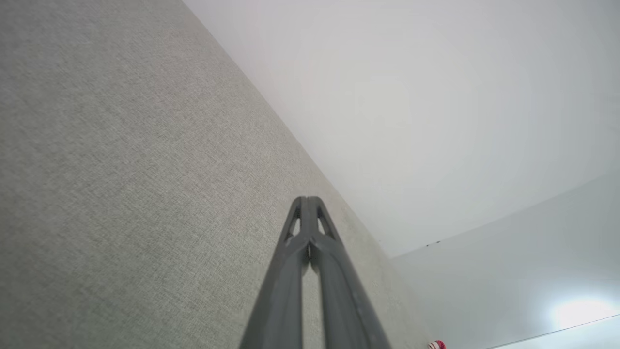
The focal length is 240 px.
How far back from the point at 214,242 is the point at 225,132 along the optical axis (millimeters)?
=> 81
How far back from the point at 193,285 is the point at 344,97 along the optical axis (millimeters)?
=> 428
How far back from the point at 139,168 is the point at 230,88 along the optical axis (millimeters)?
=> 169
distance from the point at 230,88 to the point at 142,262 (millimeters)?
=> 261
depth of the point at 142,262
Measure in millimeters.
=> 150
